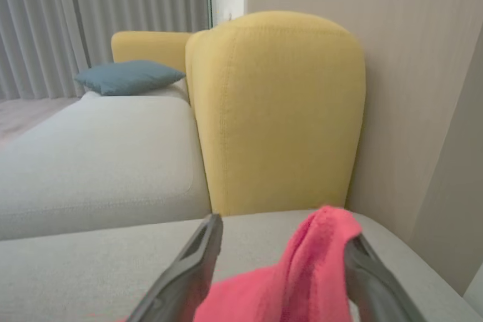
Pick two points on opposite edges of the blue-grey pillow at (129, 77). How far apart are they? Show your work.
Physical size ≈ 53.0 cm
Edges: (82, 84), (179, 71)
Size in the image = √((179 - 82)² + (84 - 71)²) = 98 px
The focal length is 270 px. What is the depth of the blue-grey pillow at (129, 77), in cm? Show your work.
Distance from the camera = focal length · physical size / size in the image = 270 · 53.0 / 98 = 146.0 cm
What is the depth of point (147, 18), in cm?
294.5
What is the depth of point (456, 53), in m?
0.37
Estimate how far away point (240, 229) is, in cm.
42.3
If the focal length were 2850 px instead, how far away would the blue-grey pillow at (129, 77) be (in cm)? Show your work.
Distance from the camera = focal length · physical size / size in the image = 2850 · 53.0 / 98 = 1541.3 cm
